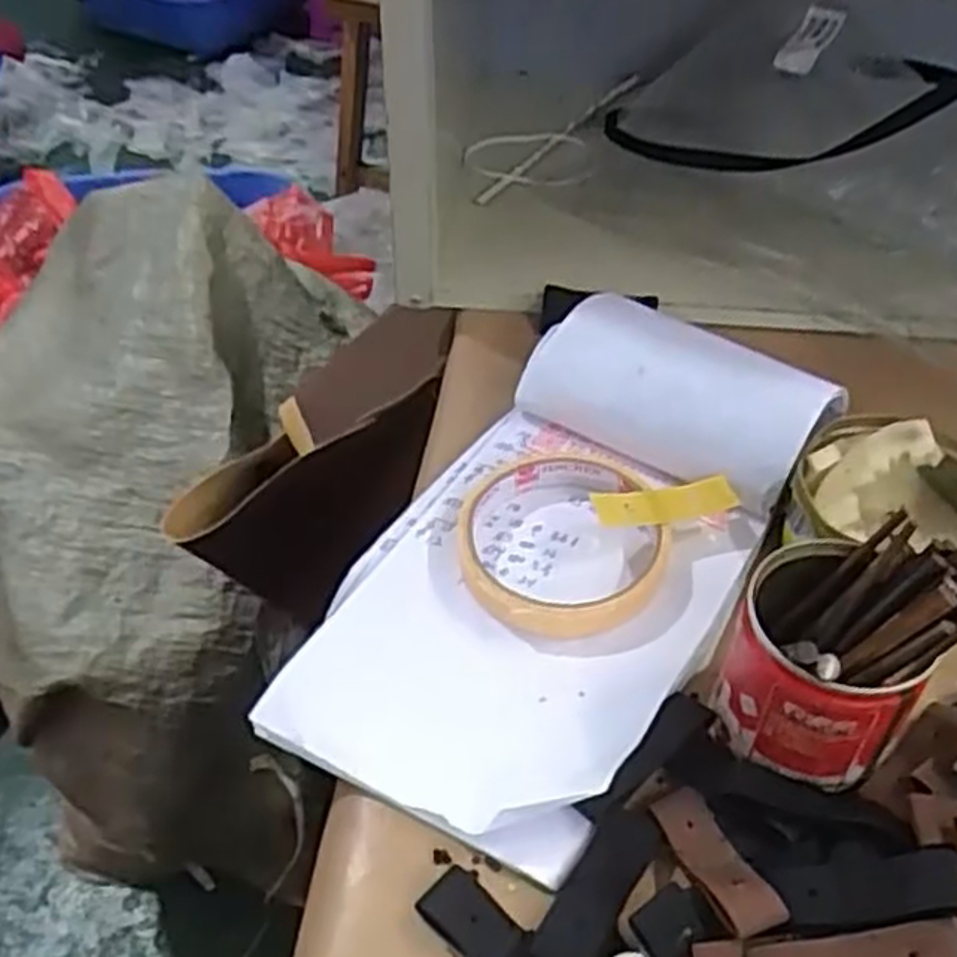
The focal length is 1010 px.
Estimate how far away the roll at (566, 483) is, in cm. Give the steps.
Endpoints: (454, 541), (673, 541)
Actual span ~ 8.9 cm
Apparent span = 673 - 454 = 219 px
Distance = focal length * actual span / apparent span = 1010 * 8.9 / 219 = 41.0 cm
